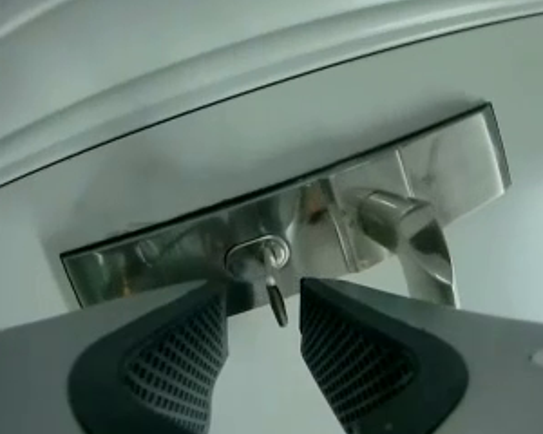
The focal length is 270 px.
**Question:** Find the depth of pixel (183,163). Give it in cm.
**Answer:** about 16.1 cm

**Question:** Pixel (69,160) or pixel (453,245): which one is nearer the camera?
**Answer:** pixel (69,160)

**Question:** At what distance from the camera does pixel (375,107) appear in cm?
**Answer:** about 16.4 cm

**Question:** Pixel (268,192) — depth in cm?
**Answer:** about 16.6 cm

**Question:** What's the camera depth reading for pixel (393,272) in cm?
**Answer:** about 19.1 cm

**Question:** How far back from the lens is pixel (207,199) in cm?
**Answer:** about 16.6 cm

